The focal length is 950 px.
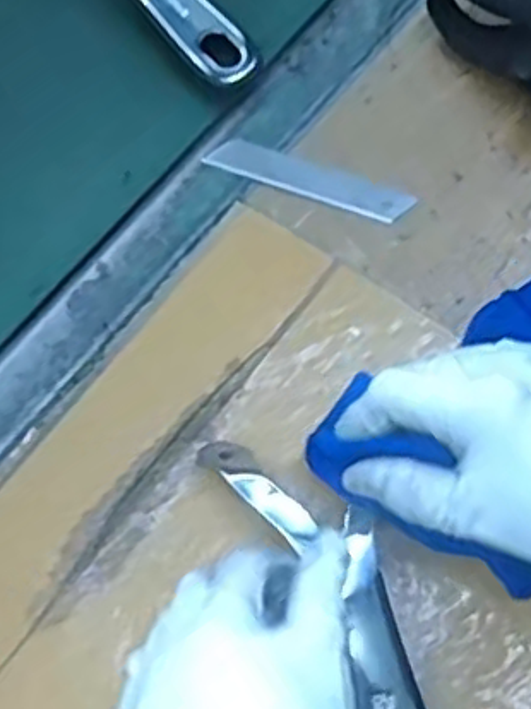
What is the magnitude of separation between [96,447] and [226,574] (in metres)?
0.318

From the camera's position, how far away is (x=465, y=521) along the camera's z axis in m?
0.346

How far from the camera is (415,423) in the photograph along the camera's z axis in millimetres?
355

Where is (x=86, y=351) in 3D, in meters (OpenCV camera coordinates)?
(-0.083, -0.001, 0.443)

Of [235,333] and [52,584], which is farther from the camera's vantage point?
[235,333]

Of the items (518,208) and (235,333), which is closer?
(518,208)

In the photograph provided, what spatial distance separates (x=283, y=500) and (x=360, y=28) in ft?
0.882

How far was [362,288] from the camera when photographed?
1.481 feet

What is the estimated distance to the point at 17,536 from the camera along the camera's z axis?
620 millimetres

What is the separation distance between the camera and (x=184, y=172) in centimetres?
48.1

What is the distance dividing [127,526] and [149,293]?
0.368 ft

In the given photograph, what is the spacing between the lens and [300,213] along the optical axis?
46.9 centimetres

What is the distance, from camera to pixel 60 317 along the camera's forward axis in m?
0.450

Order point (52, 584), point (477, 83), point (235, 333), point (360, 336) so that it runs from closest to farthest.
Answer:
point (52, 584) < point (360, 336) < point (477, 83) < point (235, 333)

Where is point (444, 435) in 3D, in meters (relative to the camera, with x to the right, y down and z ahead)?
(0.066, 0.030, 0.349)

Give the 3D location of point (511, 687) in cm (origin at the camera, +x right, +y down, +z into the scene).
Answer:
(9.9, 13.5, 38.0)

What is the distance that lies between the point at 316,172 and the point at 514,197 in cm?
9.9

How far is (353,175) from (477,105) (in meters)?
0.076

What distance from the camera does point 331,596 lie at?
35.1 cm

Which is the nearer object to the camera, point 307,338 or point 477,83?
point 307,338

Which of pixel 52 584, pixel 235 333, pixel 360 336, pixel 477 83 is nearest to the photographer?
pixel 52 584

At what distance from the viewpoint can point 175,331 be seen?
0.669 m

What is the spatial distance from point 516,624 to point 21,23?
39.9 centimetres
